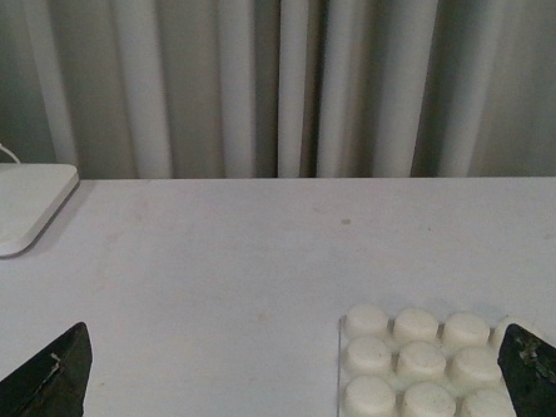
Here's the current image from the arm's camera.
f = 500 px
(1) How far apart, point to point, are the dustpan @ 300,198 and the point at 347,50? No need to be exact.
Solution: dustpan not visible
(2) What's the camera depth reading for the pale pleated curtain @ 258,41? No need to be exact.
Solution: approx. 523 millimeters
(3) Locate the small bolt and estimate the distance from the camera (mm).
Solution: can't see any small bolt
